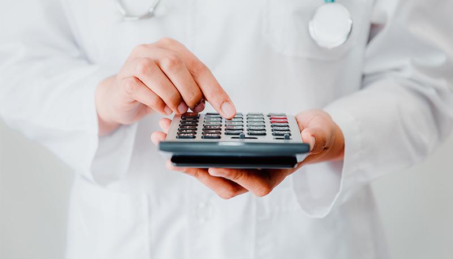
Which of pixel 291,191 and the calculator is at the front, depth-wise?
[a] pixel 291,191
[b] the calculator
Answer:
b
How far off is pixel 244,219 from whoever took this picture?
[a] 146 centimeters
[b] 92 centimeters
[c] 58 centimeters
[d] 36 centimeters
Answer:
b
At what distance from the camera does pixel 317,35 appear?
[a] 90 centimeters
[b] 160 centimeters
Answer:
a
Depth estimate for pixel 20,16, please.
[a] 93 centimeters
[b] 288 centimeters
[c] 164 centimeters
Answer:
a
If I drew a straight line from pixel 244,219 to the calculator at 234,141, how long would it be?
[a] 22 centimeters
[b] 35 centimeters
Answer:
a
